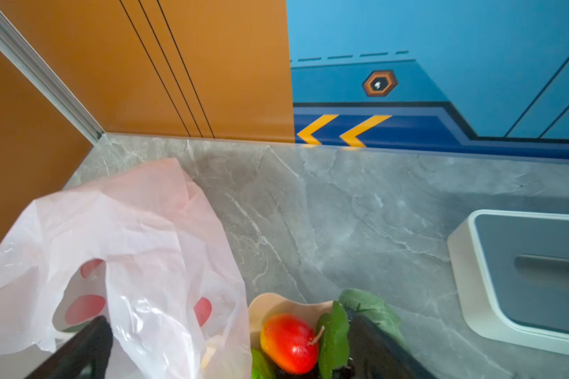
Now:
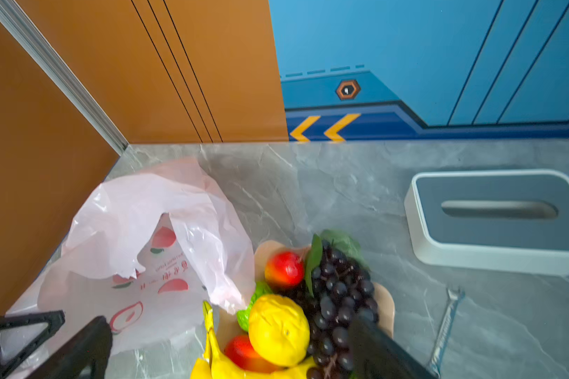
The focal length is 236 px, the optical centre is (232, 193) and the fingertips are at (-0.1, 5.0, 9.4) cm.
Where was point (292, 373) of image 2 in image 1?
out of view
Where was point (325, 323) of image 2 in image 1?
out of view
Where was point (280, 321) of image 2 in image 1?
out of view
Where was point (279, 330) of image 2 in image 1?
out of view
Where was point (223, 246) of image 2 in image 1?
[194, 342]
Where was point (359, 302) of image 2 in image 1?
out of view
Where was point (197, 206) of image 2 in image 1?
[156, 257]
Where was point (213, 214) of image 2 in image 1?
[179, 275]
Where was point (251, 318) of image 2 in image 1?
out of view
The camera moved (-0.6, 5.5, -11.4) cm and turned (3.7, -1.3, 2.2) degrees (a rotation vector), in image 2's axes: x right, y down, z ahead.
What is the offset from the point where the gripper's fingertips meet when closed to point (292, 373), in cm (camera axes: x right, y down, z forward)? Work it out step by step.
Same point in image 1: out of view, so can't triangulate
Depth by eye: about 26.6 cm
Right of the camera: about 6.8 cm
Down from the camera: about 19.1 cm
From the fingertips = (right, down, depth) - fingertips = (6.8, 19.1, 26.6) - (-0.1, 5.0, 9.4) = (6.9, 14.1, 17.2) cm
Would closing now pinch that exact spot? no
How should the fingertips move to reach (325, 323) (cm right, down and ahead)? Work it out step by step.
Same point in image 1: out of view, so can't triangulate
Depth by eye: about 27.7 cm
Right of the camera: about 10.9 cm
Down from the camera: about 14.3 cm
From the fingertips = (right, down, depth) - fingertips = (10.9, 14.3, 27.7) - (-0.1, 5.0, 9.4) = (11.0, 9.3, 18.3) cm
Would closing now pinch that exact spot? no
